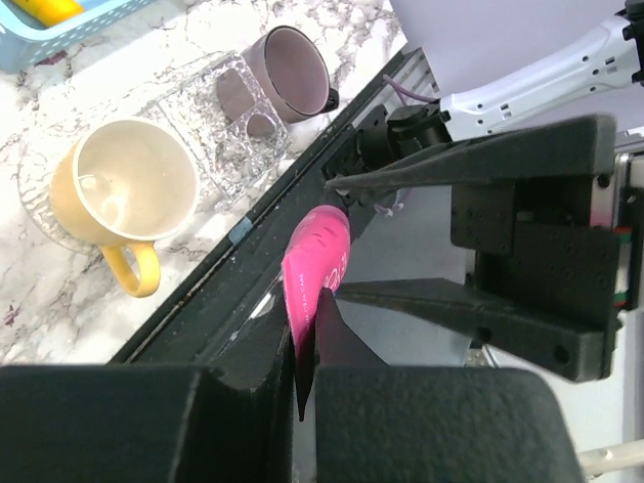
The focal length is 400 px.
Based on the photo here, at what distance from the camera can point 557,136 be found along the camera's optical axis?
5.92 inches

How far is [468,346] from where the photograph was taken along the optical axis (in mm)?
801

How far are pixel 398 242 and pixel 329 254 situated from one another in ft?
1.714

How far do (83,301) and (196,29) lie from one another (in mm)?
296

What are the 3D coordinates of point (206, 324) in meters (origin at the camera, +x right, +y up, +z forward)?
(-0.114, -0.083, 0.397)

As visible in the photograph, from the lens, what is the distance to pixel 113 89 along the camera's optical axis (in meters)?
0.355

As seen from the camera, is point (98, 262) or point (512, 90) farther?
point (512, 90)

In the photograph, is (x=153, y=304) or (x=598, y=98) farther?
(x=598, y=98)

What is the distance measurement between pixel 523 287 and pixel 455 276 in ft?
2.085

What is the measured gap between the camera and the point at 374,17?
67.8 centimetres

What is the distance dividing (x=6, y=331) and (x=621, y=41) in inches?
23.23

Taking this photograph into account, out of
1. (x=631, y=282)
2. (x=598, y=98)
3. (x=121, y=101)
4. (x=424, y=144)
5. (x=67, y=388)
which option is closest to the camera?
(x=67, y=388)

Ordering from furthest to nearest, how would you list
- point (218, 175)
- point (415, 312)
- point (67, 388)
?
point (218, 175), point (415, 312), point (67, 388)

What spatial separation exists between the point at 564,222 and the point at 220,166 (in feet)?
1.107

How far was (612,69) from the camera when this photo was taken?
0.402m

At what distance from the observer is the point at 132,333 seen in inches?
13.63

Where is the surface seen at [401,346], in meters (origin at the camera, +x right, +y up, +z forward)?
(0.127, -0.166, 0.632)

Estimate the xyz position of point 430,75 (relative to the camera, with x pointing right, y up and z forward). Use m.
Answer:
(0.217, 0.332, 0.797)

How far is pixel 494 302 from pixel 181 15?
16.21 inches

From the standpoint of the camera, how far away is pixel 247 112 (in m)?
0.359

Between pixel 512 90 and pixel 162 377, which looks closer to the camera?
pixel 162 377

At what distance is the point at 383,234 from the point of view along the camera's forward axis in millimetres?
629

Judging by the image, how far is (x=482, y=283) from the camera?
21.1 centimetres
